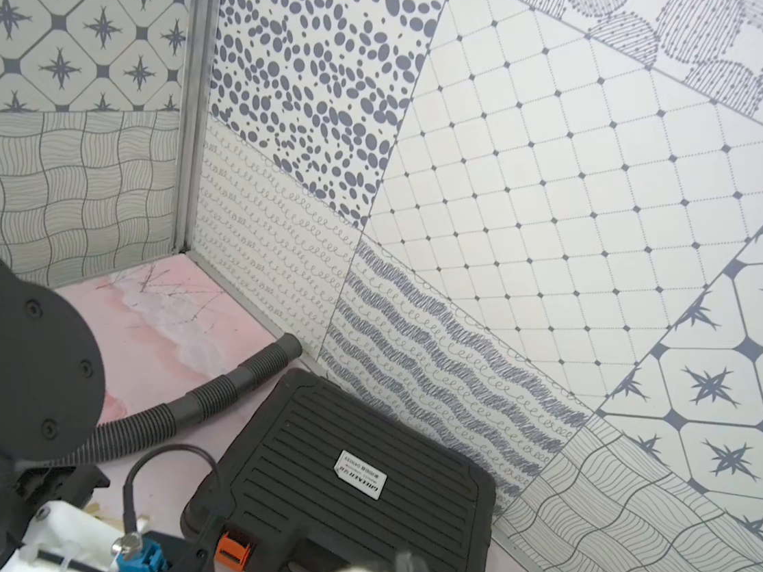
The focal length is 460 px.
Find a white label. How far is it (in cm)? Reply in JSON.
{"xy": [355, 473], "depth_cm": 62.6}
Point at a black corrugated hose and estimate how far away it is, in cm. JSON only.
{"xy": [136, 432], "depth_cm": 59.5}
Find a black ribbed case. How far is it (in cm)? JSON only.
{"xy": [314, 527], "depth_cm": 55.0}
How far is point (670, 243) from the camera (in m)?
0.498
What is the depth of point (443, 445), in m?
0.769
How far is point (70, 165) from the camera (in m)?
0.725
